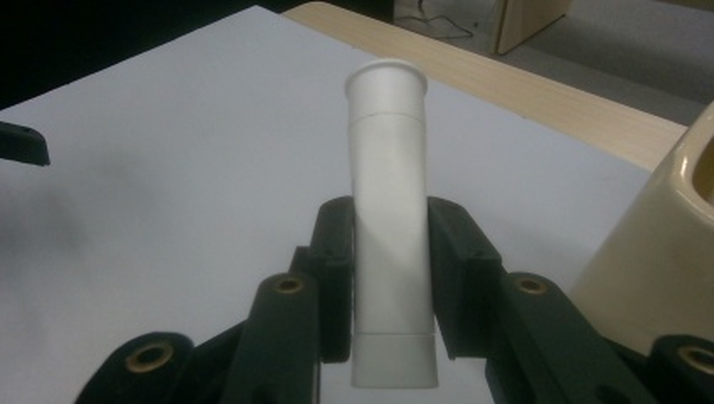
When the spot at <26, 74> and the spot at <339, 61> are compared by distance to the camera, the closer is the spot at <339, 61>.
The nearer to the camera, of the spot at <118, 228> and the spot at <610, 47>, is the spot at <118, 228>.
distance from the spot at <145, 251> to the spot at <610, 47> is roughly 205.3 cm
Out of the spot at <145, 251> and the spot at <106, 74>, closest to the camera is the spot at <145, 251>.
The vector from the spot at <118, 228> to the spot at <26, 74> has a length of 64.7 cm.
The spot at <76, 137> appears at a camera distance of 33.1 cm.
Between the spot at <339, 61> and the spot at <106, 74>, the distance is 26.2 cm.
